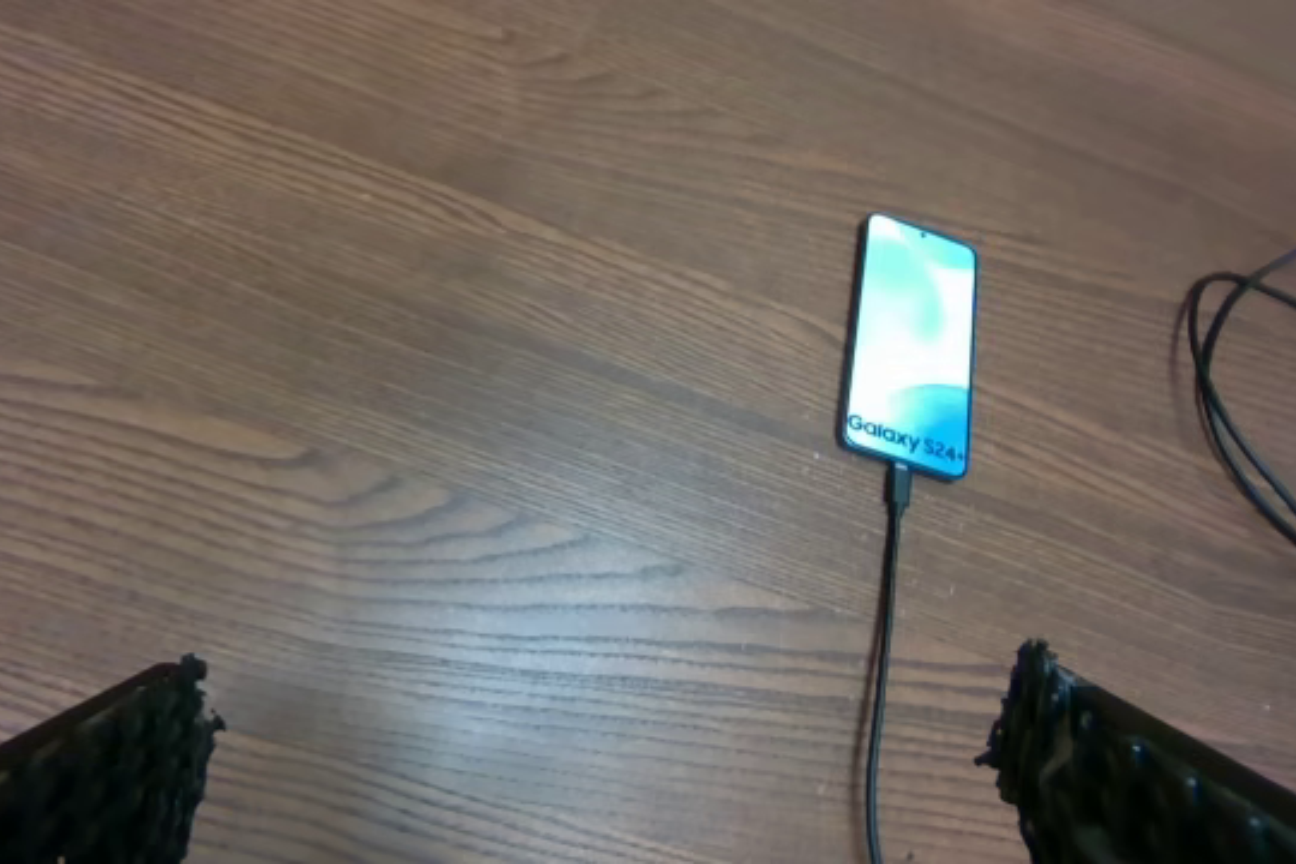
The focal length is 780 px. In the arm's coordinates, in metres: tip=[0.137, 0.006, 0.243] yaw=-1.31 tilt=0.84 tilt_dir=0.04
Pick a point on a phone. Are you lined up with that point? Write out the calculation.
Phone: pixel (906, 423)
Going straight down, the gripper lands at: (427, 718)
Offset right in the picture ≈ 0.244 m
Offset up in the picture ≈ 0.154 m
Picture right, in the arm's axes = (cos(yaw), sin(yaw)) = (cos(-1.31), sin(-1.31)) = (0.258, -0.966)
Picture up, in the arm's axes = (-sin(yaw), cos(yaw)) = (0.966, 0.258)
Move = offset right × picture right + offset up × picture up = 0.244 × (0.258, -0.966) + 0.154 × (0.966, 0.258) = (0.212, -0.196) m
Goal = tip + move = (0.137, 0.006) + (0.212, -0.196) = (0.349, -0.190) m
Length of the move = √(0.212² + (-0.196)²) = 0.289 m
Lined up (within 0.02 m)? 0.289 ≥ 0.02, so no
